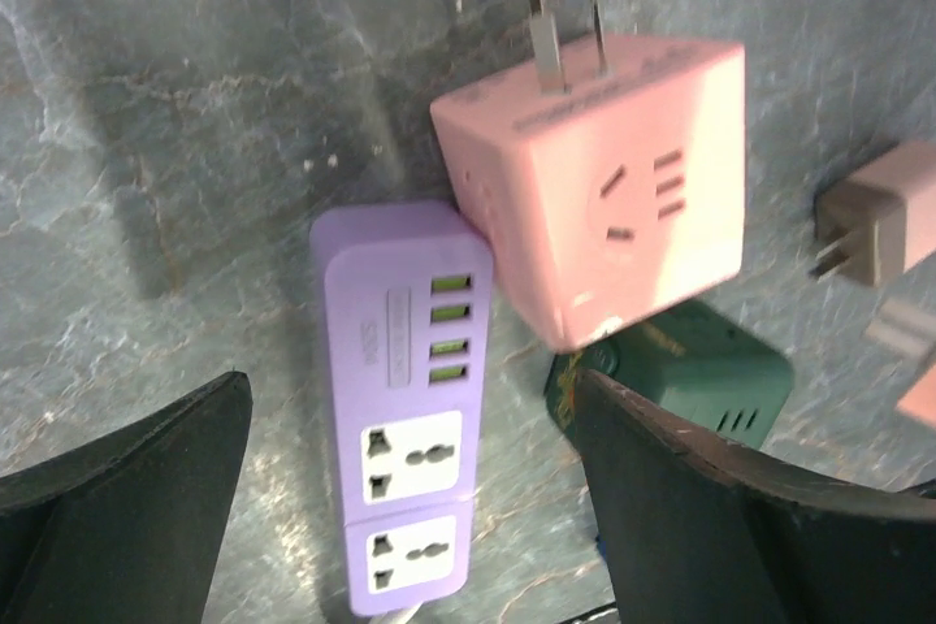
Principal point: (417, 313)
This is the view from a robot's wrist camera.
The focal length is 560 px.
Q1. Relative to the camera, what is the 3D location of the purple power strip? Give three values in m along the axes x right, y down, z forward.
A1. (-0.004, -0.015, 0.152)

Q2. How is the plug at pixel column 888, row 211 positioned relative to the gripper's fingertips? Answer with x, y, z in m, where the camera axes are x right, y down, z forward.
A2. (0.175, -0.056, 0.055)

